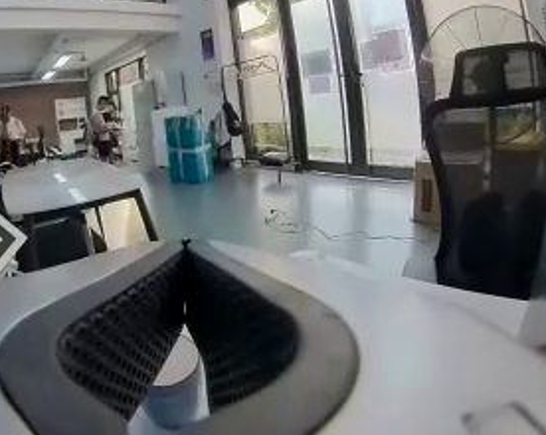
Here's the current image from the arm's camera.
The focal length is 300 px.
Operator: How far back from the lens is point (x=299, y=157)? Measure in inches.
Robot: ~153.9 in
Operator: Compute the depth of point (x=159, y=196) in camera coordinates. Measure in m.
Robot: ~3.430 m
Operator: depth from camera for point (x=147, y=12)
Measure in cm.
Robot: ~349.8 cm
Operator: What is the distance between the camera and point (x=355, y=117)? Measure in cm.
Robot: ~325.8 cm
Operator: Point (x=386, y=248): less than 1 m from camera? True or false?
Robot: false
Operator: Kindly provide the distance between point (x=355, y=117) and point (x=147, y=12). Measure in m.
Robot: ~3.400 m
